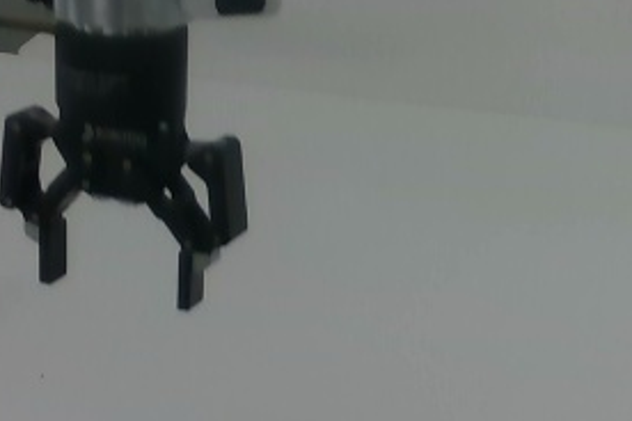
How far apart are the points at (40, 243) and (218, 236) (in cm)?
12.4
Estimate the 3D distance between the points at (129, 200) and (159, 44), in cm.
9.8
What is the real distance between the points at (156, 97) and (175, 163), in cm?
4.2
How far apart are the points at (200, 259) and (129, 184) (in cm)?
6.0
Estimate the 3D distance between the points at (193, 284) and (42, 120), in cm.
13.2
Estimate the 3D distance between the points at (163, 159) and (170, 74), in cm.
4.9
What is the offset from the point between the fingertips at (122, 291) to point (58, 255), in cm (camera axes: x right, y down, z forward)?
-4.0, -2.1, 0.8
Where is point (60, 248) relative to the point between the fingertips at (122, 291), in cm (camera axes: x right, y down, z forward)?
-3.9, -2.6, 1.0
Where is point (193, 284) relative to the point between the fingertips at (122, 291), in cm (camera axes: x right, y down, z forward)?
4.5, -0.6, -2.7
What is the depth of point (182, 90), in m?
0.79
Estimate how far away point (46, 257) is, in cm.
83.4
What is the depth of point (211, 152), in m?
0.77
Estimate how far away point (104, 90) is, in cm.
76.0
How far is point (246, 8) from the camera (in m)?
0.78
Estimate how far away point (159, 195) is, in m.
0.79
